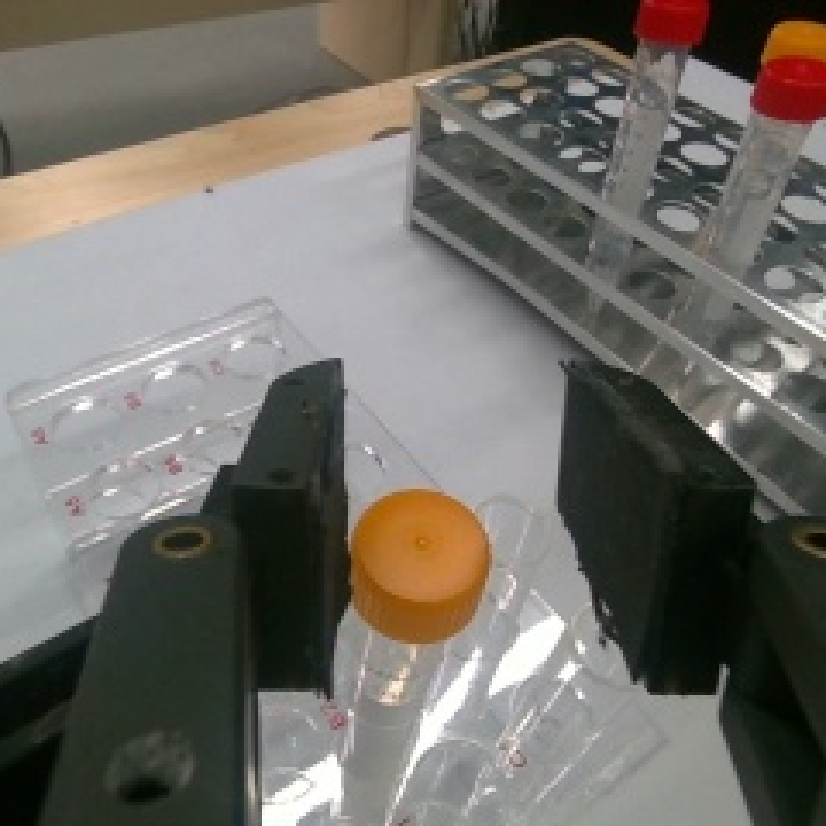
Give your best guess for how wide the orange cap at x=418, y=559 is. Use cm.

Approximately 2.0 cm.

